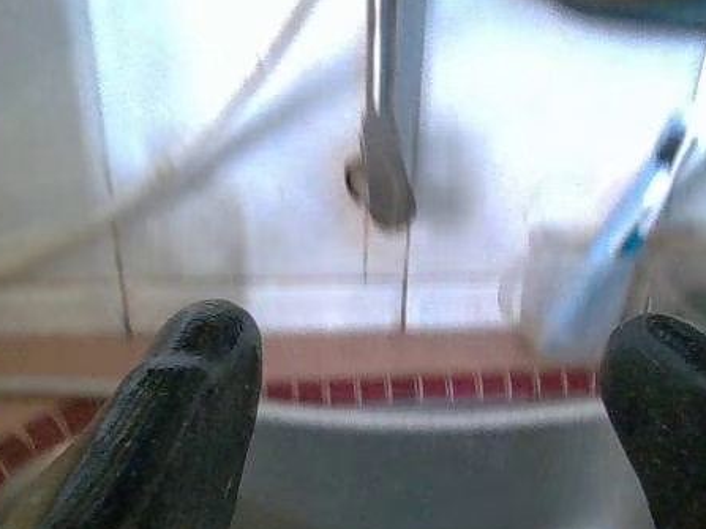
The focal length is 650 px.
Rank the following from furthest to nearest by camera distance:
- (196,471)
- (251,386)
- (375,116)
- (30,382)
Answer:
(30,382), (375,116), (251,386), (196,471)

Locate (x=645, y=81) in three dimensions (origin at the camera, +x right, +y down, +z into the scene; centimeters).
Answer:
(19.0, -11.9, 40.6)

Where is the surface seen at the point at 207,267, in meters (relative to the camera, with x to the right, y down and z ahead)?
(-0.094, 0.002, 0.419)

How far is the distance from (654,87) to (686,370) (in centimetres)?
38.6

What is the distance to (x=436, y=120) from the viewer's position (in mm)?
401

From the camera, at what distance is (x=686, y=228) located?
415 millimetres

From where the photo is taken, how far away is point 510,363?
16.20 inches

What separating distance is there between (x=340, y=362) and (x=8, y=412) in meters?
0.189

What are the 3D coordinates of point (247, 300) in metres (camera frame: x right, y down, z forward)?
(-0.070, 0.024, 0.430)

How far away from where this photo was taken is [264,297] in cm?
43.1

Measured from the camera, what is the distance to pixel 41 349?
0.403 metres

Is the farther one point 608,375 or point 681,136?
point 681,136

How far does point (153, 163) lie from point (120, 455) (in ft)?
1.148

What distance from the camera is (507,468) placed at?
15.73 inches

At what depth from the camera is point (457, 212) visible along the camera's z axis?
1.391 feet

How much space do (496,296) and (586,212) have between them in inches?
3.33

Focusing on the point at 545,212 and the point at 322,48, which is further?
the point at 545,212

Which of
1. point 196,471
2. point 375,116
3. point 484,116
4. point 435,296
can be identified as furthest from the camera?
point 435,296

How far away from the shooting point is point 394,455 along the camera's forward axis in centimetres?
38.6

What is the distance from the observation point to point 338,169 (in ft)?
1.325

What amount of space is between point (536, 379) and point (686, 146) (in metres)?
0.163

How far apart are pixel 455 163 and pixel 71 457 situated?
369 millimetres

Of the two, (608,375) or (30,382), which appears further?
(30,382)
